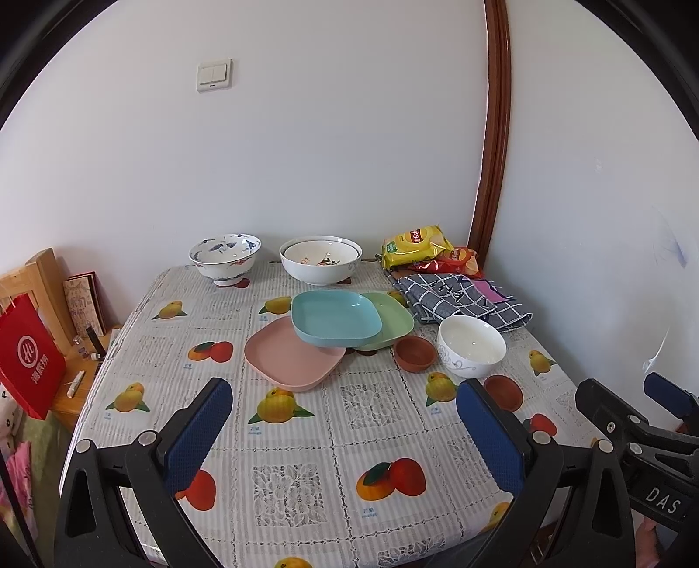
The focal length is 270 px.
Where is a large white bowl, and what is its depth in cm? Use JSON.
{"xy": [309, 251], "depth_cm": 69.5}
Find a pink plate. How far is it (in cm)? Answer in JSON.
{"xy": [292, 363], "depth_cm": 40.5}
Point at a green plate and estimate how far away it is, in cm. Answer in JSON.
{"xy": [396, 320], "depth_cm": 50.5}
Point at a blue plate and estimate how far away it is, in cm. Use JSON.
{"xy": [326, 318], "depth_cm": 45.6}
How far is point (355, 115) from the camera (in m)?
0.568
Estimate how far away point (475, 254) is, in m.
0.681
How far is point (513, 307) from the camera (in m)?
0.515
